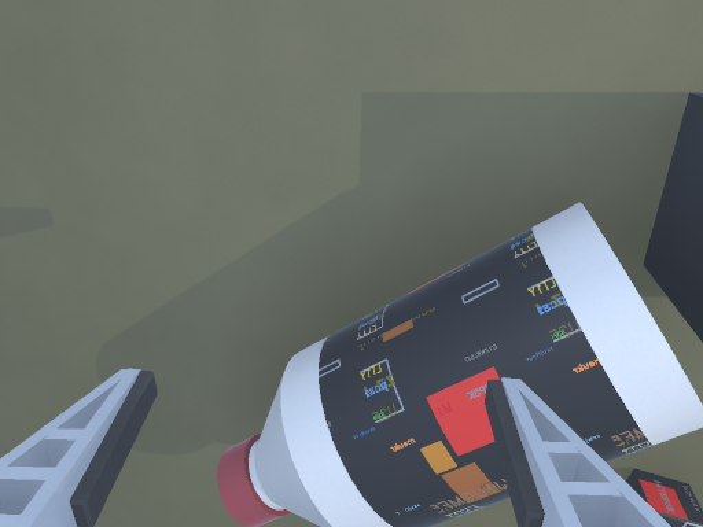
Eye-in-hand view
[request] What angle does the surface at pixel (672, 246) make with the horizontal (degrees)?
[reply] 90°
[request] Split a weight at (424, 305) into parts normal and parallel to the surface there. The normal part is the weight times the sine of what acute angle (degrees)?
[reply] 8°
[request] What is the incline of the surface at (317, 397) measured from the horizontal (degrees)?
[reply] 60°
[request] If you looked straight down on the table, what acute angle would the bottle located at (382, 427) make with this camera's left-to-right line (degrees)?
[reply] 35°
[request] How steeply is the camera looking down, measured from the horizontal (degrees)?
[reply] 64°
